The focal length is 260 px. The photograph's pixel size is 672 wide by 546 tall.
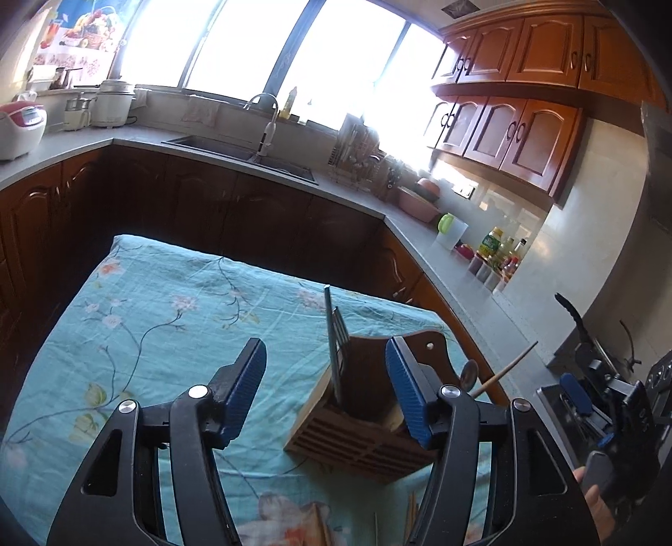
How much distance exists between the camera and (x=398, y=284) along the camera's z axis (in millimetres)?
969

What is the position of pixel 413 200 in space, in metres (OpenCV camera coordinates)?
(0.560, -0.462, 1.492)

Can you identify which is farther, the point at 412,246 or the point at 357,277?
the point at 357,277

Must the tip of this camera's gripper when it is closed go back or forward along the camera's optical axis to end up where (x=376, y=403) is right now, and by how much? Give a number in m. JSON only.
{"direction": "forward", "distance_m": 0.096}

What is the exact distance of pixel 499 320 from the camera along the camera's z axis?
69.4 cm

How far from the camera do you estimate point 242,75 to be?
4.306 feet

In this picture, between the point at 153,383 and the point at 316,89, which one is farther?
the point at 316,89

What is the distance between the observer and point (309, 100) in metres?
1.384

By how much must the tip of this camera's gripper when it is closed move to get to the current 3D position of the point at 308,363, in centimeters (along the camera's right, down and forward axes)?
(-2.2, 9.4, 23.3)

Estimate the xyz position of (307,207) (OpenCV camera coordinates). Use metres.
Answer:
(-0.072, -0.311, 1.152)

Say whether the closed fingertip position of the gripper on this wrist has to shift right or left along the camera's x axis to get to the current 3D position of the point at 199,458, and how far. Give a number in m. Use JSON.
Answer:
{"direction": "left", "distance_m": 0.031}

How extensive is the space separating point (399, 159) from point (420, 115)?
20.22 inches

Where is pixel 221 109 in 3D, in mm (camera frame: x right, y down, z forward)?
(-623, -1019, 1267)

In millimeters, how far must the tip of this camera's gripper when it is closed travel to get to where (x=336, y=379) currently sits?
62

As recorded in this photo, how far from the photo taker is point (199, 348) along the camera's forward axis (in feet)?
1.004

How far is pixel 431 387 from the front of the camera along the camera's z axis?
7.9 cm

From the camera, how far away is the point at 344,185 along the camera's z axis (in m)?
1.448

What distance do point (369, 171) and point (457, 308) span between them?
106.8cm

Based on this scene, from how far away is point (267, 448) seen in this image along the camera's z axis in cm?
23.4

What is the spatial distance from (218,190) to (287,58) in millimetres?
1121

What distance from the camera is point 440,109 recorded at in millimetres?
1328

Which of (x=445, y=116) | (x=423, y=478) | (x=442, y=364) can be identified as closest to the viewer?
(x=442, y=364)

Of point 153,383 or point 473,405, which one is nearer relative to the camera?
point 473,405

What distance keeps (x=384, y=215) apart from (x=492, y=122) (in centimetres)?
77.0

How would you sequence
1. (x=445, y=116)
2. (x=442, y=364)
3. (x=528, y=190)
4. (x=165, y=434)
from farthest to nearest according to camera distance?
(x=445, y=116) → (x=528, y=190) → (x=442, y=364) → (x=165, y=434)

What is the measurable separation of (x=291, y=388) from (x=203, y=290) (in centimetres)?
21.7

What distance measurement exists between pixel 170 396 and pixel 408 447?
255 millimetres
